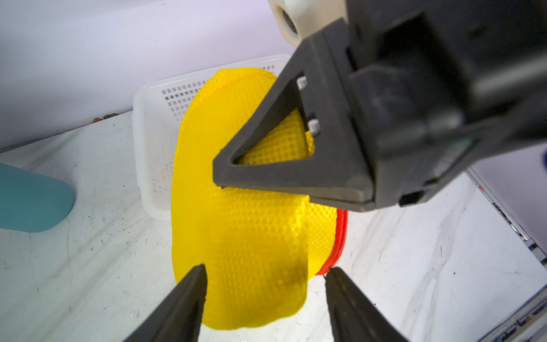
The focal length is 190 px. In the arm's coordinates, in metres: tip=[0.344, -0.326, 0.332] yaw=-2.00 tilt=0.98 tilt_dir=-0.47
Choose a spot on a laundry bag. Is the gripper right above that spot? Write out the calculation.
Laundry bag: at (251, 231)
Spot straight below the gripper: (268, 277)
Gap right in the image ≈ -0.010 m
Gap up in the image ≈ 0.021 m
Image right, in the arm's axes = (cos(yaw), sin(yaw)) = (cos(-2.00), sin(-2.00)) = (-0.416, -0.909)
Image up, in the arm's axes = (-sin(yaw), cos(yaw)) = (0.909, -0.416)
Move = gap right × image right + gap up × image up = -0.010 × (-0.416, -0.909) + 0.021 × (0.909, -0.416) = (0.023, 0.000) m
Target = tip + move = (0.344, -0.326) + (0.023, 0.000) = (0.367, -0.326) m
Distance to move = √(0.023² + 0.000²) = 0.023 m
Lined up (within 0.02 m)? 0.023 ≥ 0.02, so no
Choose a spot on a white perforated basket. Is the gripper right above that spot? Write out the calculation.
White perforated basket: at (148, 118)
Spot straight below the gripper: (268, 277)
Gap right in the image ≈ -0.227 m
Gap up in the image ≈ 0.263 m
Image right, in the arm's axes = (cos(yaw), sin(yaw)) = (cos(-2.00), sin(-2.00)) = (-0.416, -0.909)
Image up, in the arm's axes = (-sin(yaw), cos(yaw)) = (0.909, -0.416)
Move = gap right × image right + gap up × image up = -0.227 × (-0.416, -0.909) + 0.263 × (0.909, -0.416) = (0.333, 0.097) m
Target = tip + move = (0.344, -0.326) + (0.333, 0.097) = (0.677, -0.229) m
Distance to move = √(0.333² + 0.097²) = 0.347 m
Lined up (within 0.02 m)? 0.347 ≥ 0.02, so no
